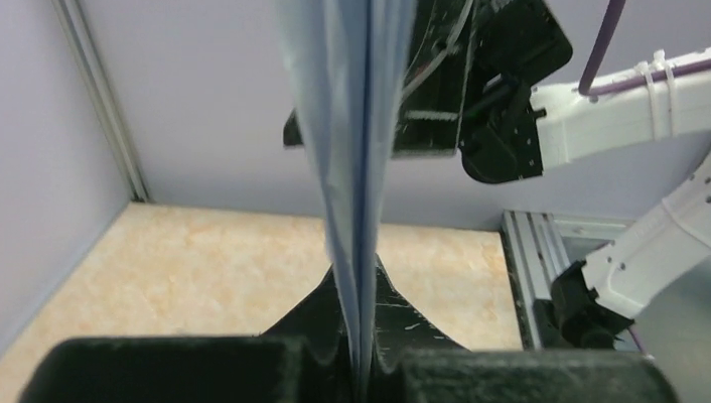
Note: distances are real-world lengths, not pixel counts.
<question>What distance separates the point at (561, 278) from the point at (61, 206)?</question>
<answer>That's roughly 29.8 inches.</answer>
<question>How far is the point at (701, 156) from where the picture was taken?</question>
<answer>28.4 inches or so.</answer>
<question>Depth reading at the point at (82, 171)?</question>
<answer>Roughly 29.3 inches from the viewpoint.</answer>
